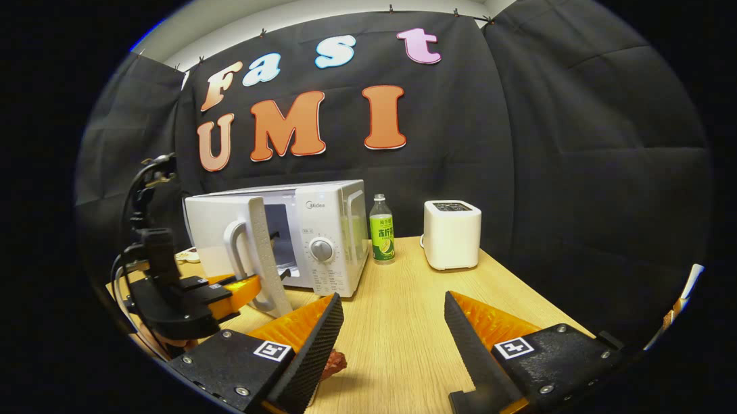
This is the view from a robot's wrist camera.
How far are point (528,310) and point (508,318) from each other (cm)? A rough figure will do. Approx. 28 cm.
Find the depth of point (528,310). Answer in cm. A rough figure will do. Approx. 25 cm.
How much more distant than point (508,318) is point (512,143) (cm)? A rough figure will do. Approx. 59 cm.
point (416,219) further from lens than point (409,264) Yes.
